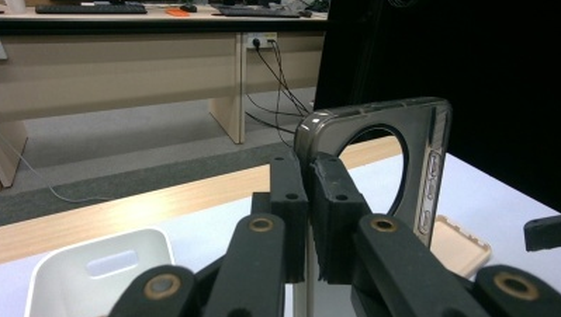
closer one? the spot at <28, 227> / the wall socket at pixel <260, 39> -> spot at <28, 227>
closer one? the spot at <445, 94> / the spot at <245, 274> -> spot at <245, 274>
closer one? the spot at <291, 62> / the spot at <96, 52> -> spot at <96, 52>
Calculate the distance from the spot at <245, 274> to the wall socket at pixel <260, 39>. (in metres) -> 1.68
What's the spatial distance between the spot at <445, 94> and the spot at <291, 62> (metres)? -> 0.89
